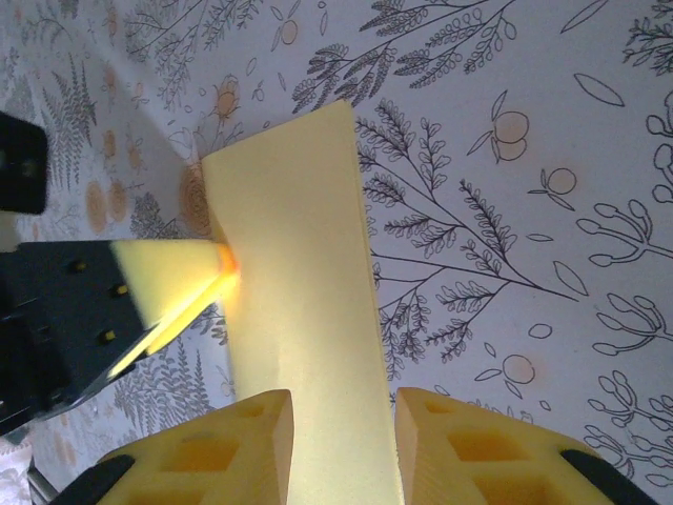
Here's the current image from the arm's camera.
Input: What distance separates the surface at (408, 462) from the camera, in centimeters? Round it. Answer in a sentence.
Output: The z-distance from the camera to the surface at (408, 462) is 8 cm.
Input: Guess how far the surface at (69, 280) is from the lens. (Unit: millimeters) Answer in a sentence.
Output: Looking through the camera, the surface at (69, 280) is about 146 mm away.
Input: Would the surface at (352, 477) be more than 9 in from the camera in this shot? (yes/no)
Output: No
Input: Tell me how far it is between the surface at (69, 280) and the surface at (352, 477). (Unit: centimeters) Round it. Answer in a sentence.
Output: The surface at (352, 477) lies at a distance from the surface at (69, 280) of about 13 cm.
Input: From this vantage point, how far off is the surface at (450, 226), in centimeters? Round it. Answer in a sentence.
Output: Seen from the camera, the surface at (450, 226) lies at a depth of 13 cm.
